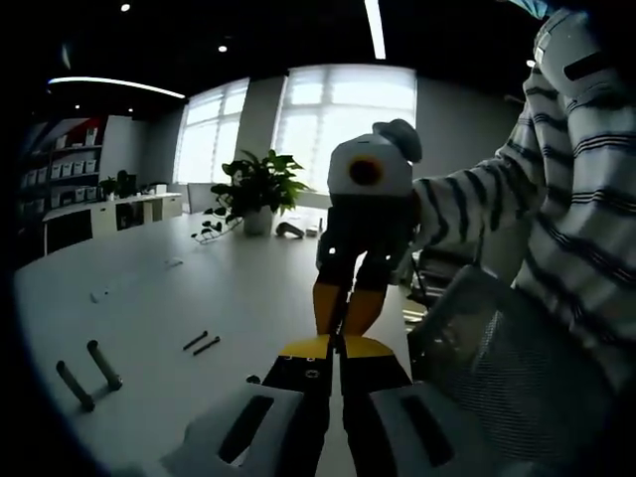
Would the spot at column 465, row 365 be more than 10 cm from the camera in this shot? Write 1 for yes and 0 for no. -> 1
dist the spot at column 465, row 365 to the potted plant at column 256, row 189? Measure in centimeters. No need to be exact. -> 83 cm
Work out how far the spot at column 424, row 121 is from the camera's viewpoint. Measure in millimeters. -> 1977 mm
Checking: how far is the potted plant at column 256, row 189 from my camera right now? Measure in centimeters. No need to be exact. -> 78 cm
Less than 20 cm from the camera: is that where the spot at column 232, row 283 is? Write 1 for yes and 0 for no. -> 0
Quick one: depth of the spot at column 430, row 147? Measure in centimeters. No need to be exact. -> 203 cm
